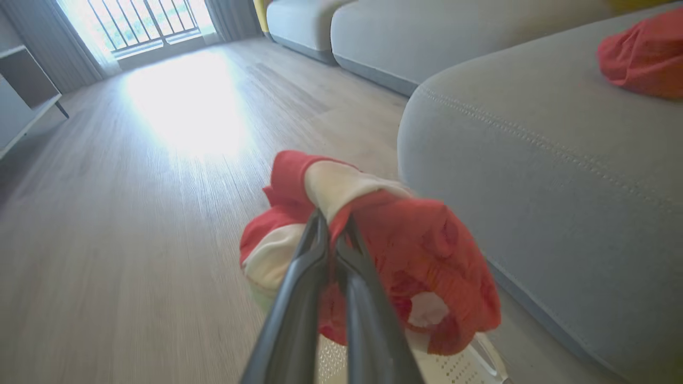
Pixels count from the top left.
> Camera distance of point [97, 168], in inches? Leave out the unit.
44.7
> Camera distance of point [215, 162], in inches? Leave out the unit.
40.3
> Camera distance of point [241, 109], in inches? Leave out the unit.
54.5
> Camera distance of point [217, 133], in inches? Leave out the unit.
47.7
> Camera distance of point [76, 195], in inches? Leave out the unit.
39.4
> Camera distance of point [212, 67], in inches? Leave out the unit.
82.2
